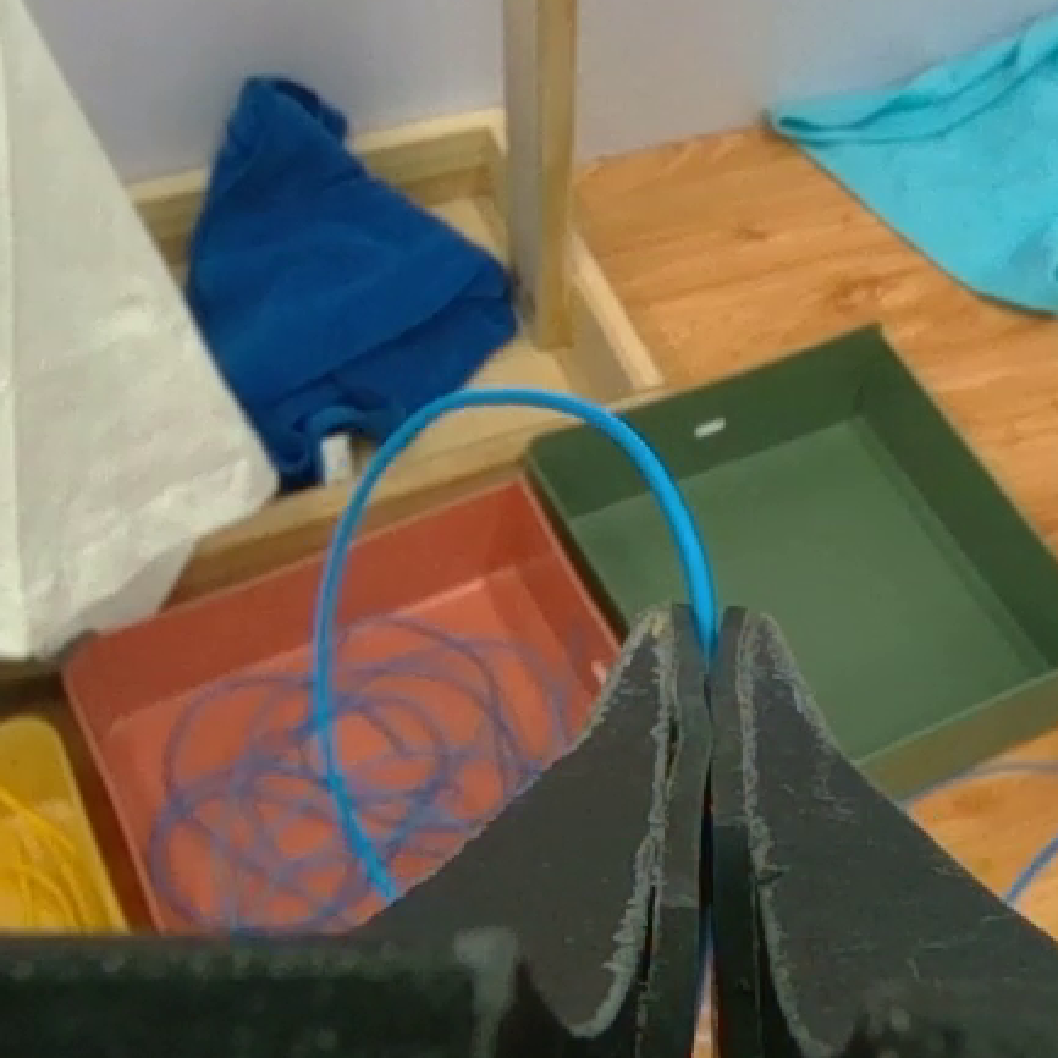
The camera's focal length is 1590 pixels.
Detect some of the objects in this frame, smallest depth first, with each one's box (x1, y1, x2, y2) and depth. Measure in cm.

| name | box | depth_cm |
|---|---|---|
| red box | [61, 479, 618, 933] | 70.2 |
| dark blue towel | [186, 78, 516, 489] | 74.6 |

